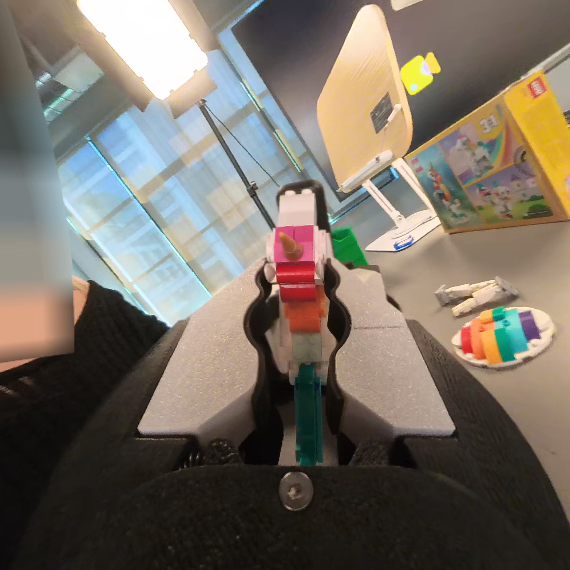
Depth estimate for the unicorn at pixel (299, 301), please.
Answer:
13.4 cm
What depth would a depth sensor at the camera report for the white stand at pixel (365, 97)?
Answer:
53.6 cm
Compare the depth of pixel (133, 261) and the yellow toy box at pixel (509, 157). Which is farther?
Answer:
pixel (133, 261)
Is pixel (246, 406) or is pixel (218, 282) the farther one from the camera?
Answer:
pixel (218, 282)
What's the distance to pixel (473, 431) from the camera position?
Answer:
6.1 cm
